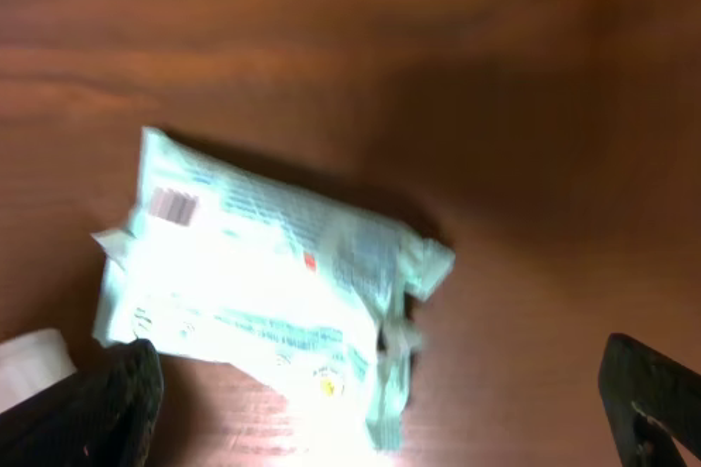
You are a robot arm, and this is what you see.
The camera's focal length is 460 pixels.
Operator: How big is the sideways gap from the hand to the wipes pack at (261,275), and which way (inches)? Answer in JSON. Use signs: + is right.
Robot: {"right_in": -1.6}
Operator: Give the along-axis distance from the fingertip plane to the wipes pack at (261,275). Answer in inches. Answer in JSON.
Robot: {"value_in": 2.6}
